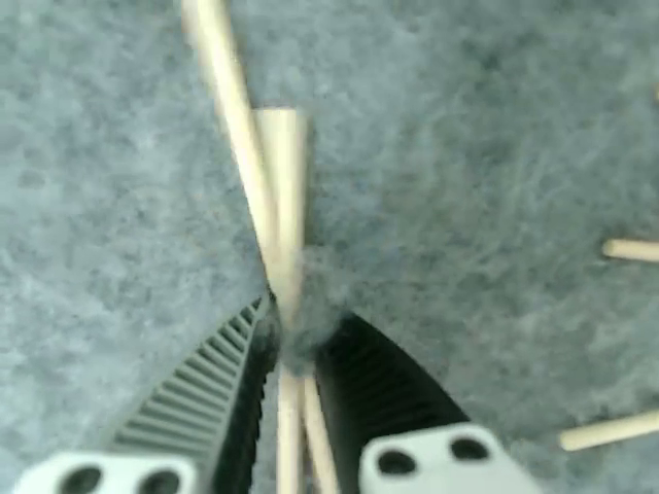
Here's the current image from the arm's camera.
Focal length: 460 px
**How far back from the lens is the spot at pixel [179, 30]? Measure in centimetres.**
9.3cm

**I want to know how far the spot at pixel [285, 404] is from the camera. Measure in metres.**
0.122m

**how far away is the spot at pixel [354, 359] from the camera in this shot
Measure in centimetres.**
10.5cm

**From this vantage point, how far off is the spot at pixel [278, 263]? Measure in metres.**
0.110m

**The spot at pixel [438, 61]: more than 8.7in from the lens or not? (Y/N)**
N

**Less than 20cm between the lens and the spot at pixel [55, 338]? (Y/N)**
Y

